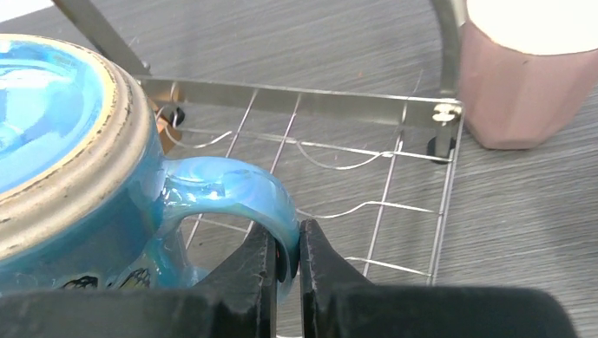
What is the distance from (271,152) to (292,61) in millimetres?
110

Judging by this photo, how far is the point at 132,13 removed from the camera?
0.512 m

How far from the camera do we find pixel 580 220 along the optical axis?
0.248m

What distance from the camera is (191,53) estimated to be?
43.7cm

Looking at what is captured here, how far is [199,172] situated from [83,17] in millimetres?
305

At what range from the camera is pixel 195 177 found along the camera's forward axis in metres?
0.102

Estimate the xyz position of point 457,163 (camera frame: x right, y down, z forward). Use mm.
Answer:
(123, -4, 290)

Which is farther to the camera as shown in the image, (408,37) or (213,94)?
(408,37)

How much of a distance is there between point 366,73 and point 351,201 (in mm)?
133

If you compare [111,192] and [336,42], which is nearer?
[111,192]

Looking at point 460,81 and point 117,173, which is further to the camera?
point 460,81

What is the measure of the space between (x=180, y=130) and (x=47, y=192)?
31.3 cm

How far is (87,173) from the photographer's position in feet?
0.262

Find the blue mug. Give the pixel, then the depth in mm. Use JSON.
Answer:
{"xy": [21, 141], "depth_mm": 85}

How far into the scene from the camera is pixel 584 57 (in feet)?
0.610

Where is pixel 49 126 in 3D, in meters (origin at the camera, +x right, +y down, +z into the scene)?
(-0.059, -0.010, 0.088)

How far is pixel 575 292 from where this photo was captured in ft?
0.751

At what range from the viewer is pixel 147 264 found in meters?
0.104

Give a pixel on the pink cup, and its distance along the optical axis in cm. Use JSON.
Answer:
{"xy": [533, 90], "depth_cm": 21.1}
